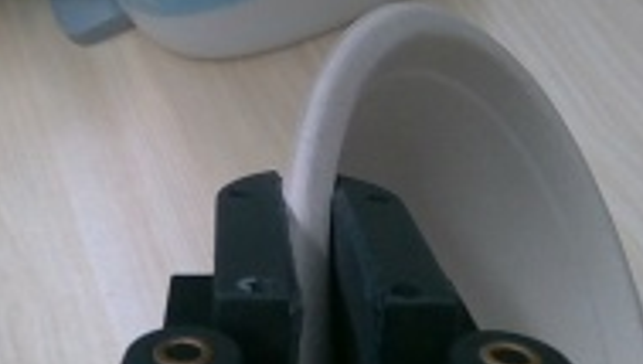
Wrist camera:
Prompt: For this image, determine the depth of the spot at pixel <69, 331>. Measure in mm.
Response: 277

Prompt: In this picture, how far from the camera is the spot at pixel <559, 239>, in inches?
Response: 8.1

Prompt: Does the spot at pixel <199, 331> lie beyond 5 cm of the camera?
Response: yes

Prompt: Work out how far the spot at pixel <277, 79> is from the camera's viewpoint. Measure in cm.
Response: 31.8

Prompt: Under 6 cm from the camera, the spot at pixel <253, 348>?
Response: no

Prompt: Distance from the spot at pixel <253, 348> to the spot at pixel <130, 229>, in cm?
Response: 22.8

